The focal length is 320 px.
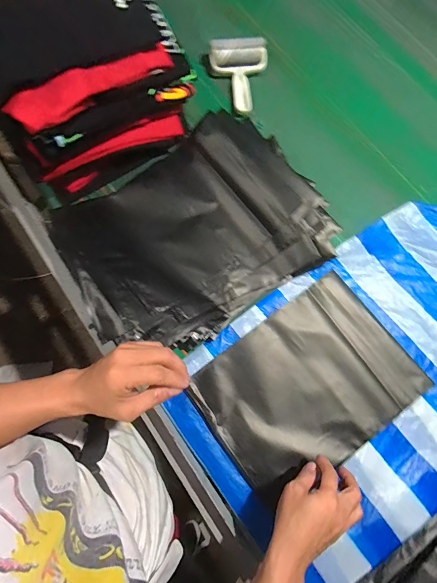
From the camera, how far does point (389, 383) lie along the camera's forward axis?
553 mm

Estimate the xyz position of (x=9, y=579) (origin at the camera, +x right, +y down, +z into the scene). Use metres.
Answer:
(-0.136, 0.188, 0.211)

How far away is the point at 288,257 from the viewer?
0.567 meters

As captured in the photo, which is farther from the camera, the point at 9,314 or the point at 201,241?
the point at 9,314

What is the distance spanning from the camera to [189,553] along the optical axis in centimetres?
123.2

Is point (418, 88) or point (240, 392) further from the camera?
point (418, 88)

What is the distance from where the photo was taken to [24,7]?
0.442m

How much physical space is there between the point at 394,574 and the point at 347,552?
0.064m

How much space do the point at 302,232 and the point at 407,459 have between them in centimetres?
40.6

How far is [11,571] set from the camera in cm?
21.6

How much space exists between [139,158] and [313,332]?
47.1cm

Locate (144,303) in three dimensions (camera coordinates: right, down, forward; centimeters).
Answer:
(-11.8, 1.9, 51.2)

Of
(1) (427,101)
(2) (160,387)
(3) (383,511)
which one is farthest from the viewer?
(1) (427,101)

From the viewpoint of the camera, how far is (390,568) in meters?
0.478

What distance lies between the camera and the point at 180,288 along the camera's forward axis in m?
0.552

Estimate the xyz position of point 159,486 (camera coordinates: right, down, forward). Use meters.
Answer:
(-0.102, 0.338, 0.561)

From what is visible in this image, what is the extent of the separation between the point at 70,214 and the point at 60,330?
3.248ft

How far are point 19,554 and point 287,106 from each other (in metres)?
0.802

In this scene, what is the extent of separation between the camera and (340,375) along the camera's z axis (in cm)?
55.7

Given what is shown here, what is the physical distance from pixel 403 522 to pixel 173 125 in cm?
78.0

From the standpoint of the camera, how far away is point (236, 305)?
569mm

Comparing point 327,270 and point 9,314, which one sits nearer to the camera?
point 327,270

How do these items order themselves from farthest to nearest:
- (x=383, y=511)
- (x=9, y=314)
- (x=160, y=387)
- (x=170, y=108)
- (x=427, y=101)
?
(x=9, y=314) → (x=427, y=101) → (x=170, y=108) → (x=383, y=511) → (x=160, y=387)
